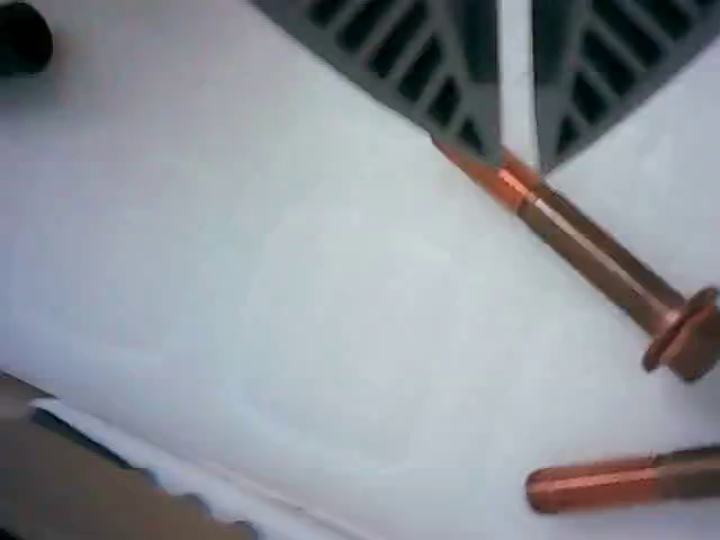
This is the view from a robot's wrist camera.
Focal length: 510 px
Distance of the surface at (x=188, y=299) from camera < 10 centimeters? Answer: No
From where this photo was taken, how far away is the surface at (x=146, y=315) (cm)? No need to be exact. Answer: ~21 centimeters
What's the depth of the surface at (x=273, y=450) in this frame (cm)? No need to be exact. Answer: ~22 centimeters
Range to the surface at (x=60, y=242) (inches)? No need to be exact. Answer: ~8 inches
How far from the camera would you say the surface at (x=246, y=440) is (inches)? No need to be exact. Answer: ~9 inches
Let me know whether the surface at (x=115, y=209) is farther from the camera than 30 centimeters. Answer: No
